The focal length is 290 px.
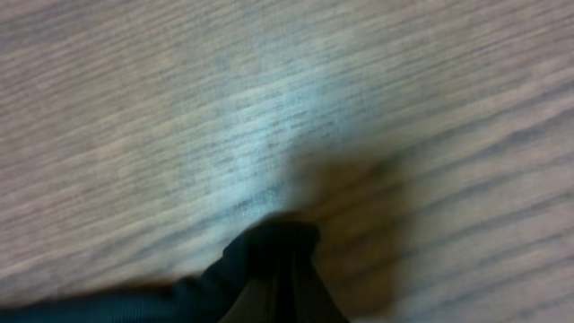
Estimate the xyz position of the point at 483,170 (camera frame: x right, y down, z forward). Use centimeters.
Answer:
(6.6, 0.3, 9.5)

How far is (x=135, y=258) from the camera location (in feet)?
0.347

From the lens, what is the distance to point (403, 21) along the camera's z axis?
0.099 metres

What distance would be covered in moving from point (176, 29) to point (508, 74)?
11.6 centimetres

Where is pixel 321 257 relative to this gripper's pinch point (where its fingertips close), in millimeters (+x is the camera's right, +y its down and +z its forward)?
(13, -2, 5)

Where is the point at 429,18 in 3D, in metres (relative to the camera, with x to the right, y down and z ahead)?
(0.049, -0.048, 0.098)

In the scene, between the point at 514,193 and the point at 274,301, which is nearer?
the point at 274,301

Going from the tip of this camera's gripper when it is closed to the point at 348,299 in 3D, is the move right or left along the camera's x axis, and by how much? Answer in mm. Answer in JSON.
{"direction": "right", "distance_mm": 22}

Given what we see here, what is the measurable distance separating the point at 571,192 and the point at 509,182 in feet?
0.061

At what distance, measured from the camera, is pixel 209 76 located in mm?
105

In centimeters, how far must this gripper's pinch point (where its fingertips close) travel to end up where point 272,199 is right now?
2.3

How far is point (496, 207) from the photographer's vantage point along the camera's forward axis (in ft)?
0.311

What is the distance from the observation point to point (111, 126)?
108 millimetres

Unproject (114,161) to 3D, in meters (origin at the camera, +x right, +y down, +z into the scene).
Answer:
(-0.063, 0.001, 0.107)

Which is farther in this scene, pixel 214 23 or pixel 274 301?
pixel 214 23

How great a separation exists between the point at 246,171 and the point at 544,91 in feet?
0.336

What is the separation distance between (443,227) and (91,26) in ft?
0.481

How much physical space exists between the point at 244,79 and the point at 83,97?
62mm

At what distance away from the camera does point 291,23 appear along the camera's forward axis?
0.336ft

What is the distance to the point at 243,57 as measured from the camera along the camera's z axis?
0.340 feet

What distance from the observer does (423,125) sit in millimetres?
98

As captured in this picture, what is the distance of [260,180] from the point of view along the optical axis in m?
0.102

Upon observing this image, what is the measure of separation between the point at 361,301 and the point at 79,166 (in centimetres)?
11.3
